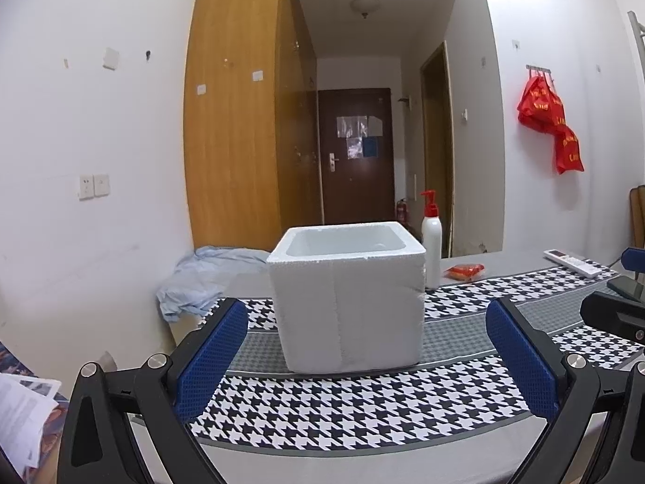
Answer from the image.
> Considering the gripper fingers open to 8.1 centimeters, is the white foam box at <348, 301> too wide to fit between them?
Yes
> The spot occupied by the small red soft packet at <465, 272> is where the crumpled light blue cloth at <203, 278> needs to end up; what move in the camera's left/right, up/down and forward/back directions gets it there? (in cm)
Right: 101.8 centimeters; up: 18.6 centimeters; back: 63.2 centimeters
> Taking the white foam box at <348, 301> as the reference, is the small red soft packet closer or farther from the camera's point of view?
Farther
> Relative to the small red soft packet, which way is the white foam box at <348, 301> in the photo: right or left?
Left
